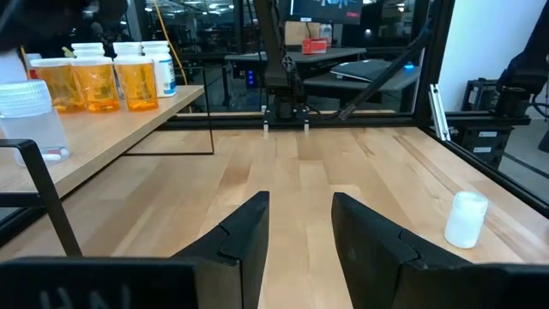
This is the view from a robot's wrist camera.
### how far do the fingers have to go forward to get to the white cap near (x=26, y=99)
Report lengths in inches.
5.3

### In which lateral direction, left or right, does the white cap near (x=26, y=99) sit relative to the gripper?
left

